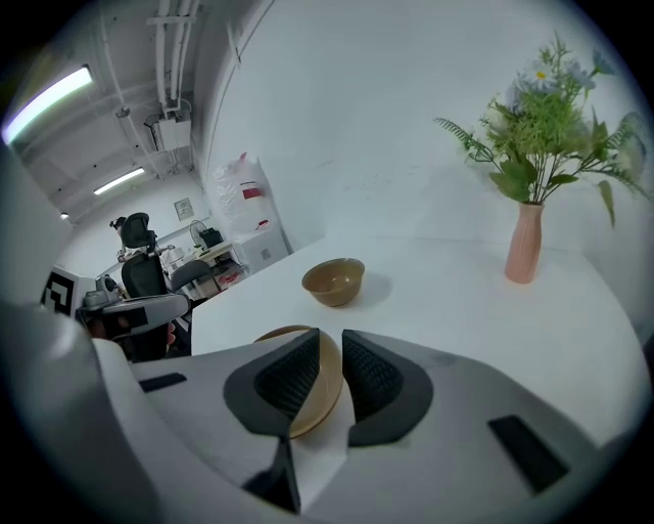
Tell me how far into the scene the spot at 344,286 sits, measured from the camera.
312 mm
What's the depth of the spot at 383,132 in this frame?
355 mm
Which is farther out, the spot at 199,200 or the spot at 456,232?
The spot at 199,200
